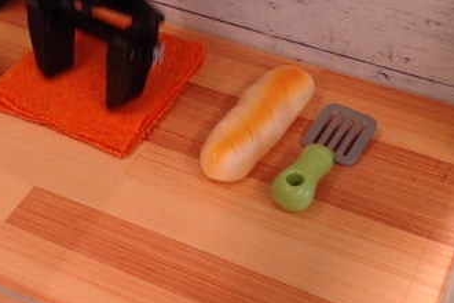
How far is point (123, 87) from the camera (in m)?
0.49
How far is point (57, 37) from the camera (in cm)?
52.1
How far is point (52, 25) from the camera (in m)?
0.51
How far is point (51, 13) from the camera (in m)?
0.51
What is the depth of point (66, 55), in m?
0.54
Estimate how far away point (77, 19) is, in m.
0.50
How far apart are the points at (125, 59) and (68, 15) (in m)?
0.05
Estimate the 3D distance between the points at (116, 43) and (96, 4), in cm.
2.4
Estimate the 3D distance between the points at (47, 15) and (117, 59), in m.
0.06
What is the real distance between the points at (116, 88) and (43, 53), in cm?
6.0
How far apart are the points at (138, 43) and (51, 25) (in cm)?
6.9
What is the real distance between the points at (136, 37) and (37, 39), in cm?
7.7
